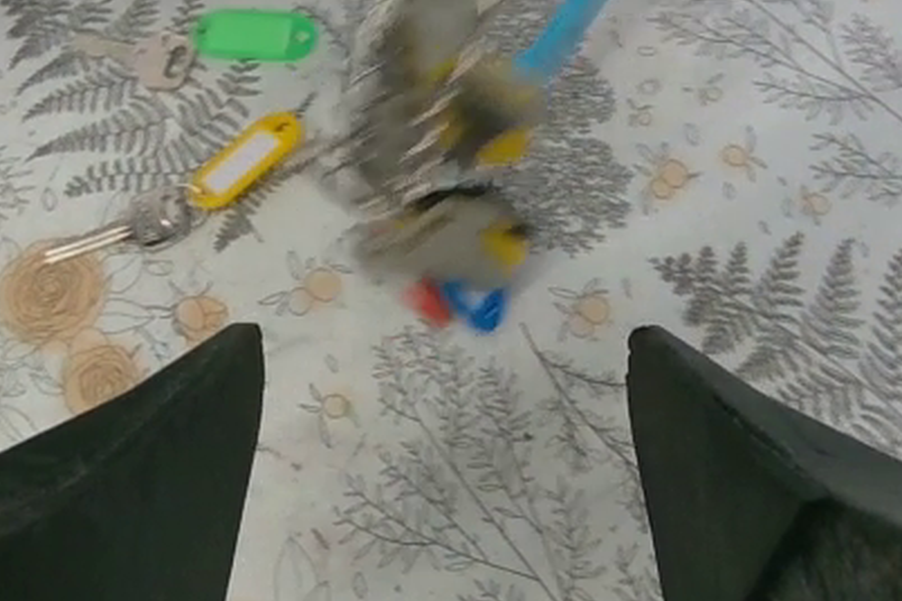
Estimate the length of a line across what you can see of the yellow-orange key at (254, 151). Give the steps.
Real span ≈ 4.9 cm
Opposite edges: (193, 205), (295, 117)
Span in pixels = √((295 − 193)² + (205 − 117)²) = 135 px
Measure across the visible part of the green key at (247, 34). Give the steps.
Real span ≈ 4.8 cm
Opposite edges: (193, 32), (314, 38)
Span in pixels = √((314 − 193)² + (38 − 32)²) = 121 px
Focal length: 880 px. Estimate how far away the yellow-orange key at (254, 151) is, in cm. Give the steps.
Depth = focal length × real span ÷ span in pixels = 880 × 4.9 ÷ 135 = 31.9 cm
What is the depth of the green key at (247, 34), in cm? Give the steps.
Depth = focal length × real span ÷ span in pixels = 880 × 4.8 ÷ 121 = 34.9 cm
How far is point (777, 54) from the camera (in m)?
0.334
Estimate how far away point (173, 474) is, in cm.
10.2
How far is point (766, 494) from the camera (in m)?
0.085
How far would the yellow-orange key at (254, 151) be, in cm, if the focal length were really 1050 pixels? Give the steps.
Depth = focal length × real span ÷ span in pixels = 1050 × 4.9 ÷ 135 = 38.1 cm
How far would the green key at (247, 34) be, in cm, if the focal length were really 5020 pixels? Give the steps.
Depth = focal length × real span ÷ span in pixels = 5020 × 4.8 ÷ 121 = 199.1 cm
